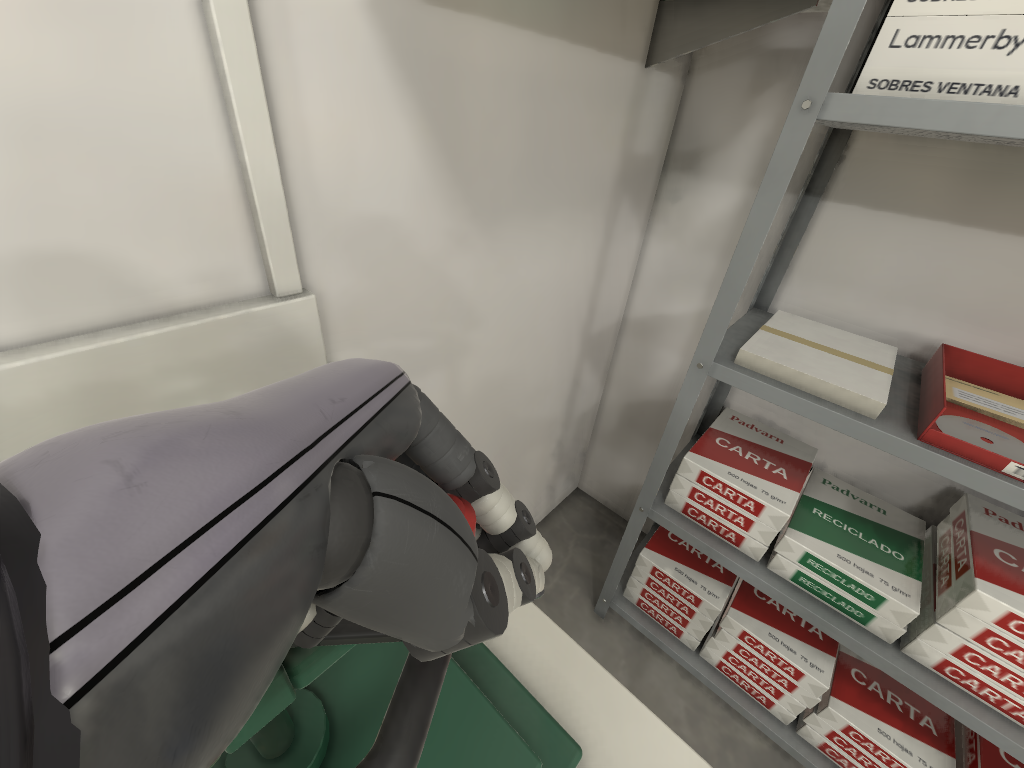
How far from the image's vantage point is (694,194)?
1015 millimetres

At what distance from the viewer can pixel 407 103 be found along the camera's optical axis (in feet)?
1.628

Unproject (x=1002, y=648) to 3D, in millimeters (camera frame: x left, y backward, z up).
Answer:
(-763, -651, -412)

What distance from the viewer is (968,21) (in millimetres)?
504

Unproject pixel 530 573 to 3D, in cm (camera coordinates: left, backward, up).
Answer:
(-0.6, -14.0, -6.3)

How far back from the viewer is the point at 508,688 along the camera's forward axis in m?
0.320

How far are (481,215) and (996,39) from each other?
66.0cm

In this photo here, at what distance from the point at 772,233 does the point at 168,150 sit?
1062 millimetres

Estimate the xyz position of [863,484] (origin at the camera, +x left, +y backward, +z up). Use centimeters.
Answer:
(-83.9, -99.8, -24.0)

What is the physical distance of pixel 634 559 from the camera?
1.316 m

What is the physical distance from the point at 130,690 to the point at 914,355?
118.4 cm

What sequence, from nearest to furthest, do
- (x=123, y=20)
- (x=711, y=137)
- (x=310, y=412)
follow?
1. (x=310, y=412)
2. (x=123, y=20)
3. (x=711, y=137)

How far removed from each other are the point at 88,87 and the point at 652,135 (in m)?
0.952

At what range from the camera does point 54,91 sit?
0.990 ft

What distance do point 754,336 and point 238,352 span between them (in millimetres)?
826

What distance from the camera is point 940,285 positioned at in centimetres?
79.1

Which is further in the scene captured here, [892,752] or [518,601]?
[892,752]

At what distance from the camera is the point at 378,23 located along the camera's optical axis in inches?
17.20

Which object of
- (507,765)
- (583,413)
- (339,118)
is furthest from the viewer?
(583,413)

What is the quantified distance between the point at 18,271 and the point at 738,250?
822 mm

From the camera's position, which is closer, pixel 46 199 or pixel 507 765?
pixel 507 765

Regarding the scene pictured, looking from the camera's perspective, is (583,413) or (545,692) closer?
(545,692)

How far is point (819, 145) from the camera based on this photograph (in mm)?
833
